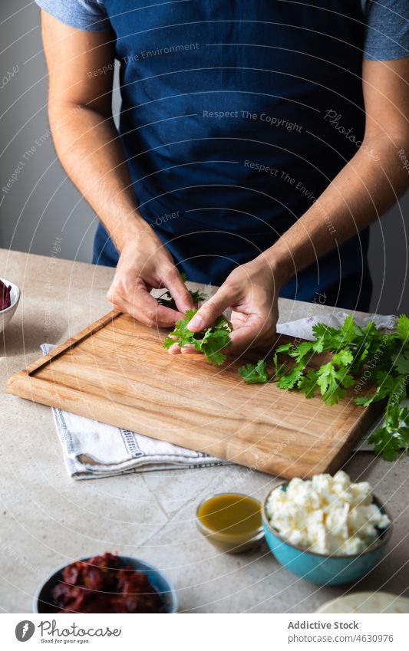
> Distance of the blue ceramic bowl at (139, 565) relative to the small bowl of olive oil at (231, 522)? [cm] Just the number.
12.0
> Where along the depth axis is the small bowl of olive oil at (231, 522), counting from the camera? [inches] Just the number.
40.7
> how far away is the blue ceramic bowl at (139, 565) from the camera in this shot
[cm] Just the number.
95.6
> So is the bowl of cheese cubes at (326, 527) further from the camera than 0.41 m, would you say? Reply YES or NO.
YES
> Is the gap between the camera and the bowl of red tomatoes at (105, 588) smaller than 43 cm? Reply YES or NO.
NO
